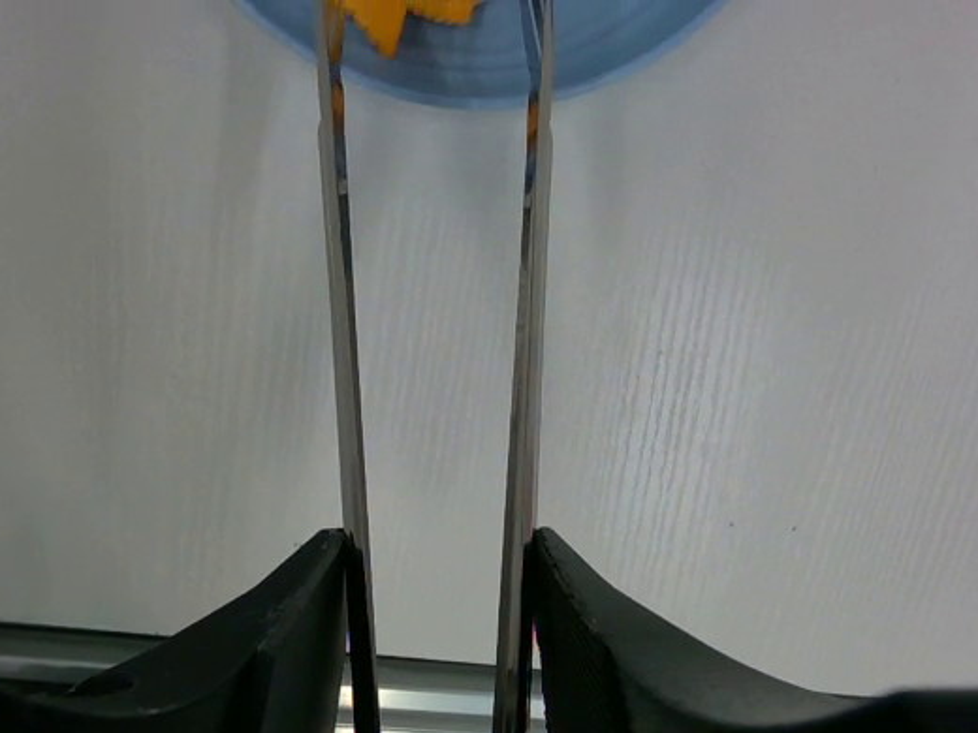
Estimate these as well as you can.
- In a straight line, how far is the light-blue plate at 469,64 from the fingertips (centimeters)? Digits only.
= 15.5
